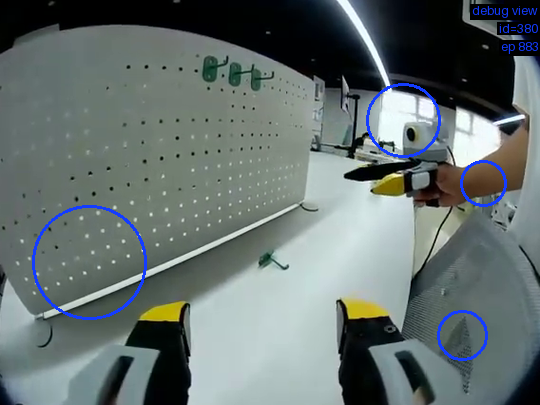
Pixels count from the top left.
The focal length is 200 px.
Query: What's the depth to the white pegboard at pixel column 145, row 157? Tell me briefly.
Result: Approximately 8.8 inches.
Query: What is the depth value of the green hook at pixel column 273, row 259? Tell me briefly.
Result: It's 13.4 inches away.
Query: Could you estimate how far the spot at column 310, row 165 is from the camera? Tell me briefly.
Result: About 50.6 inches.
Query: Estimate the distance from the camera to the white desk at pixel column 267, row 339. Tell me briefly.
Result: Around 7.8 inches.
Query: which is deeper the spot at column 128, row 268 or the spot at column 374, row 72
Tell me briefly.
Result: The spot at column 374, row 72, I'd say.
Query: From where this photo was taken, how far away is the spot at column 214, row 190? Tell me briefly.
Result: Close to 13.3 inches.
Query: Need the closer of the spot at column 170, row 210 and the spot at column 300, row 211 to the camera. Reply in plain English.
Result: The spot at column 170, row 210, by the look of it.
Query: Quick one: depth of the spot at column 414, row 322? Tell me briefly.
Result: It's roughly 8.5 inches from the lens.
